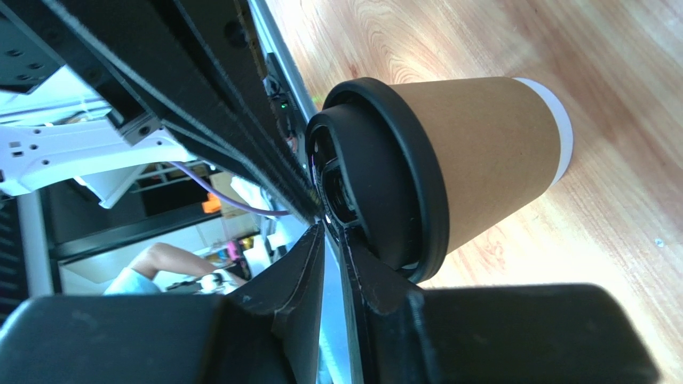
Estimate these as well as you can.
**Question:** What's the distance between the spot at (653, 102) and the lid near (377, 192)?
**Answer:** Around 10.7 cm

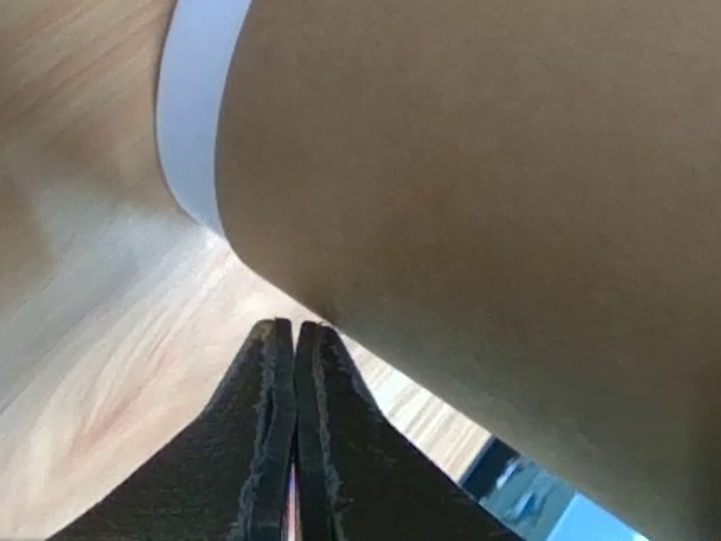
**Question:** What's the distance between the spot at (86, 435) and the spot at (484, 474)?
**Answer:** Around 25.1 cm

